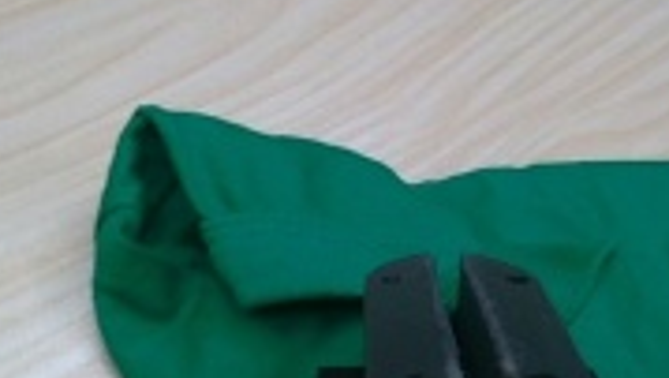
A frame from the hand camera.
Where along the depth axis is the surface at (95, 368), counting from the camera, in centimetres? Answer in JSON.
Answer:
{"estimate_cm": 16.4}
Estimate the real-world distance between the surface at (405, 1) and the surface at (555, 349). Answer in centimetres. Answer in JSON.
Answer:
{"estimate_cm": 21.4}
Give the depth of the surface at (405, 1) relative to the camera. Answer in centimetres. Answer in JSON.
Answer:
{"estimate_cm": 28.1}
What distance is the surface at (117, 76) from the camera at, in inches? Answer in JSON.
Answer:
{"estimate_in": 9.1}
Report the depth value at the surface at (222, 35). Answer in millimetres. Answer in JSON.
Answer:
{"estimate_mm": 253}
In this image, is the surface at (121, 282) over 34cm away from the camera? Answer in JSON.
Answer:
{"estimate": false}
